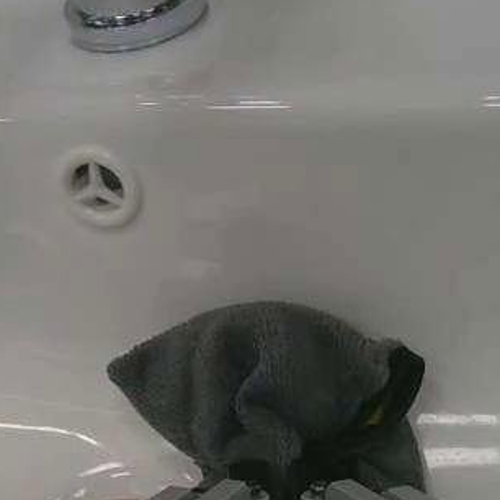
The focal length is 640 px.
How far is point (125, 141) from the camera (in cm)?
19.7
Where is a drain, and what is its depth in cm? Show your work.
Position in the image: (102, 190)
Opposite edges: (86, 146), (115, 226)
Size in the image = √((115 − 86)² + (226 − 146)²) = 85 px
Real size ≈ 2.7 cm
Depth = focal length × real size ÷ size in the image = 640 × 2.7 ÷ 85 = 20.3 cm
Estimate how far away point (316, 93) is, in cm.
18.7
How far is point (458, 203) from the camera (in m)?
0.181
